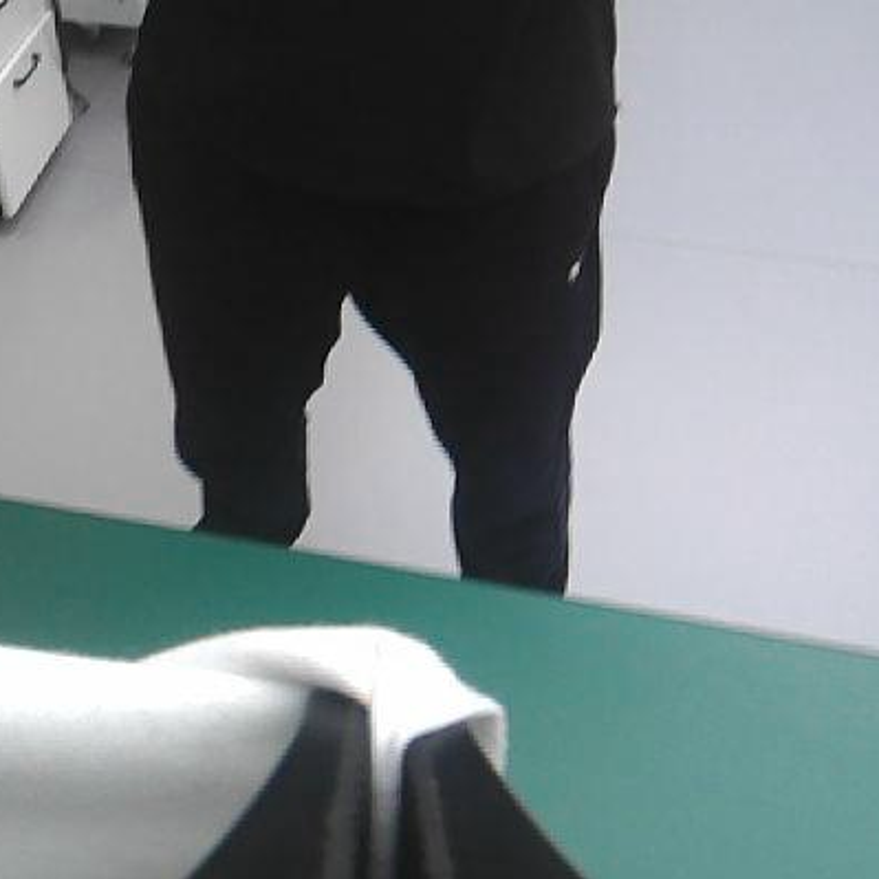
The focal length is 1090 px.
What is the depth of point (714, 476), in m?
1.693
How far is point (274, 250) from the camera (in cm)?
92.0
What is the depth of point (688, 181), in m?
2.275
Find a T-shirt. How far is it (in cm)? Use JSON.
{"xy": [375, 100], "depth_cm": 75.2}
